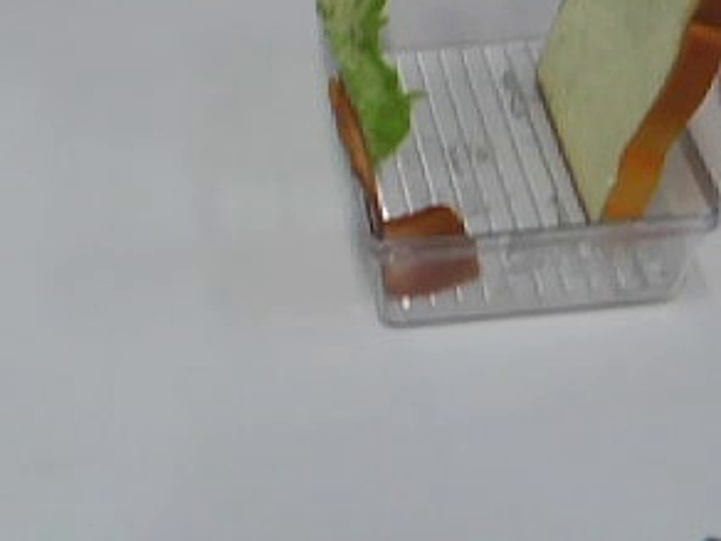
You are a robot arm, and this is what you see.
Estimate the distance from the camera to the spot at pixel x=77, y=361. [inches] 18.1 inches
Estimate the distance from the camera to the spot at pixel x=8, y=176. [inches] 20.8 inches
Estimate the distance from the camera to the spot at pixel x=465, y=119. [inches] 22.3 inches
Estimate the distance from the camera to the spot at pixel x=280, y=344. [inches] 18.5 inches
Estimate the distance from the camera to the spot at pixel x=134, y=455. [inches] 17.0 inches
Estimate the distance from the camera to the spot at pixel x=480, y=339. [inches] 18.7 inches
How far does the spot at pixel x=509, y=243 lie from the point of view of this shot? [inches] 17.6 inches
